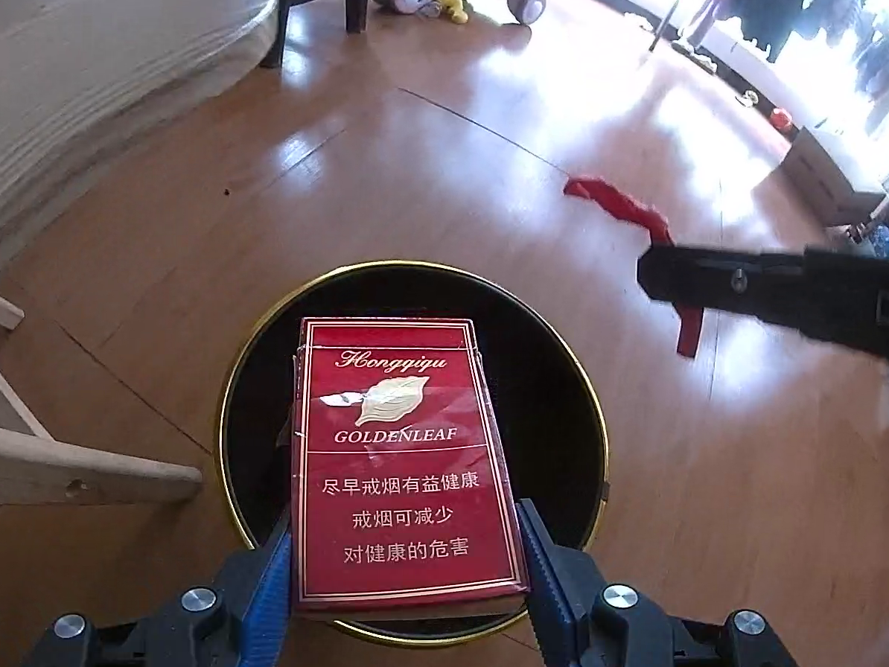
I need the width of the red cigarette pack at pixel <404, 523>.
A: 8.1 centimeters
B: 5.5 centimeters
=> B: 5.5 centimeters
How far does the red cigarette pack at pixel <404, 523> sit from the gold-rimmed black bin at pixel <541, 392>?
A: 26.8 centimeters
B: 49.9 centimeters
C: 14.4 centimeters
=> A: 26.8 centimeters
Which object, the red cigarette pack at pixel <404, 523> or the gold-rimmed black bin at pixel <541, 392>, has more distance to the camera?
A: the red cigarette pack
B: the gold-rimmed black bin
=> B: the gold-rimmed black bin
